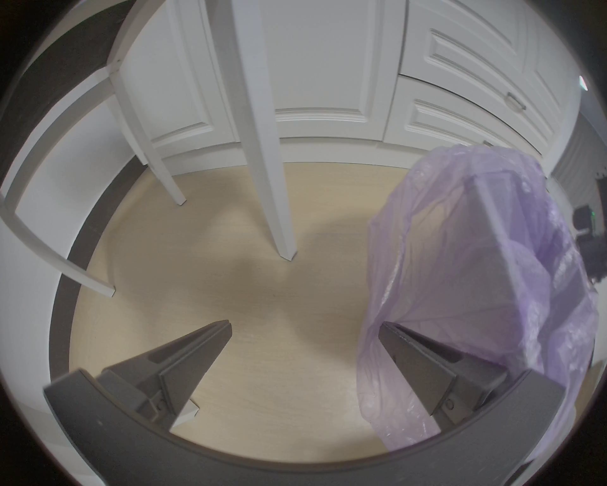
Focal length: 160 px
**I need to know which is nearer the camera, point (285, 218) or point (350, 308).**
Point (285, 218).

**Order point (288, 190) and point (338, 230) by distance to the camera: which is closest?**
Point (338, 230).

**Camera distance of point (258, 121) in cm?**
10.1 cm.

**Point (258, 121) is how far from point (274, 357) in cm?**
28.8 cm.

**Please report the distance between the lens and point (267, 100). Use cm.**
9.5 cm.

**Is the separation between point (274, 357) and the camera under 9 cm?**
No.

**How much distance lies between point (338, 230) and point (267, 100), point to point in cm?**
26.7 cm.

